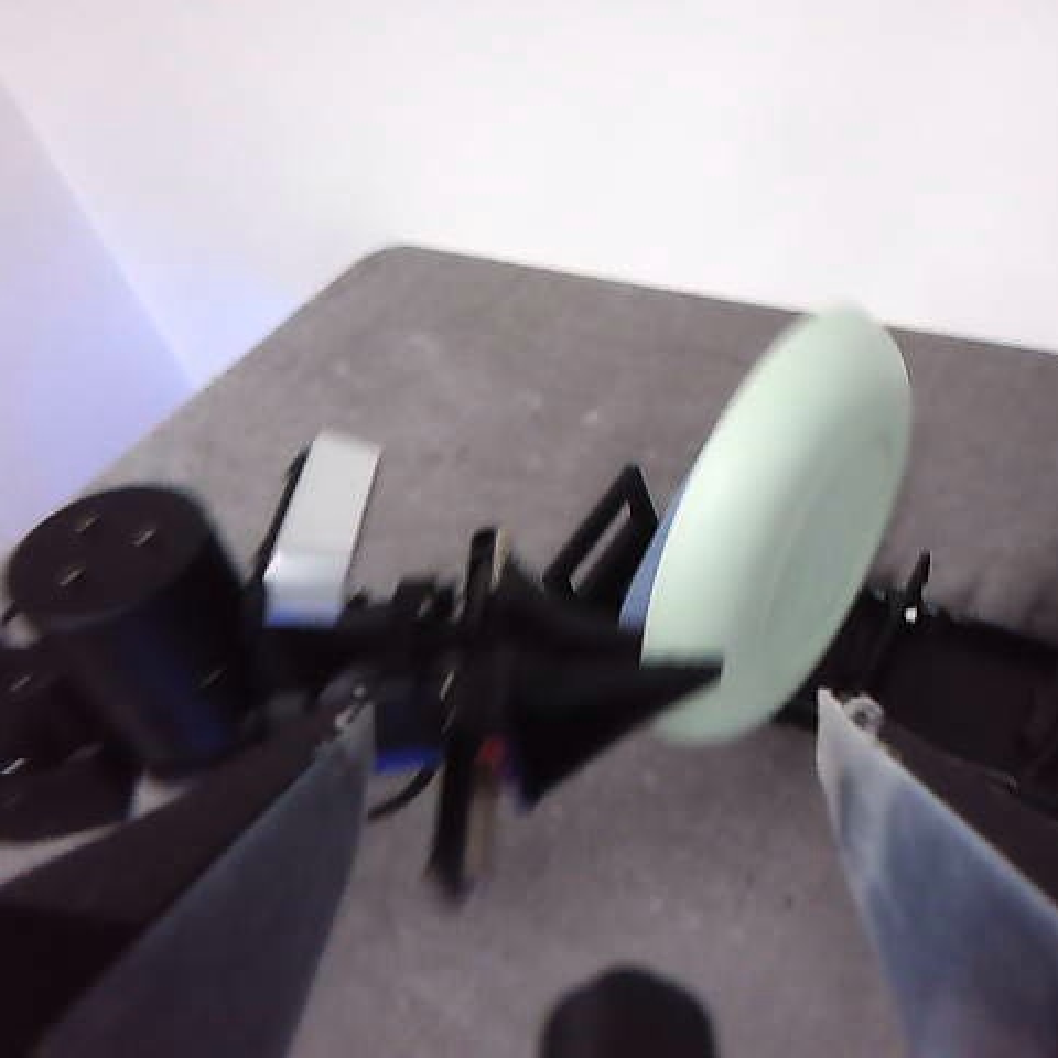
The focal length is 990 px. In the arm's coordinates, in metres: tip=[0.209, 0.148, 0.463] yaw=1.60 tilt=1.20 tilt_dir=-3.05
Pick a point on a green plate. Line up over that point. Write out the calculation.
Green plate: at (783, 519)
Where the gripper would land: below the picture
Offset right in the picture ≈ 0.042 m
Offset up in the picture ≈ 0.199 m
Picture right, in the arm's axes = (cos(yaw), sin(yaw)) = (cos(1.60), sin(1.60)) = (-0.029, 1.000)
Picture up, in the arm's axes = (-sin(yaw), cos(yaw)) = (-1.000, -0.029)
Move = offset right × picture right + offset up × picture up = 0.042 × (-0.029, 1.000) + 0.199 × (-1.000, -0.029) = (-0.200, 0.036) m
Target = tip + move = (0.209, 0.148) + (-0.200, 0.036) = (0.009, 0.184) m
Distance to move = √((-0.200)² + 0.036²) = 0.203 m
Lined up already (within 0.02 m)? 0.203 ≥ 0.02, so no
